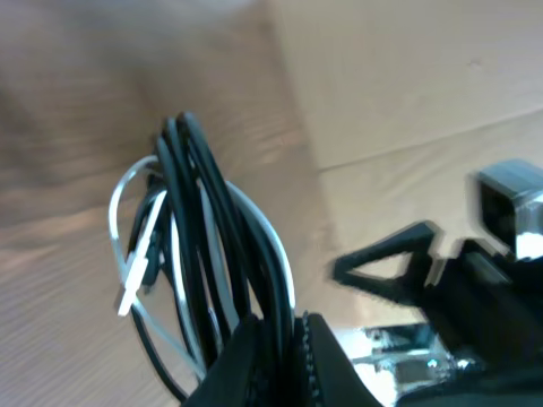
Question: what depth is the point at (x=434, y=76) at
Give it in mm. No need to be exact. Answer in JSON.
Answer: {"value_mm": 716}

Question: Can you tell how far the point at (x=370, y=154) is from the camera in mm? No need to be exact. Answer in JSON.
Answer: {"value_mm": 803}

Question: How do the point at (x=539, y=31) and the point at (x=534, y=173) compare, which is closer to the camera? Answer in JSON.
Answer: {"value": "point at (x=534, y=173)"}

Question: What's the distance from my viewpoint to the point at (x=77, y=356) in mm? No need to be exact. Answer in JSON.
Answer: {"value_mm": 274}

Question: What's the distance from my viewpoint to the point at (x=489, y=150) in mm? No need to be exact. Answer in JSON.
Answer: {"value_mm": 712}

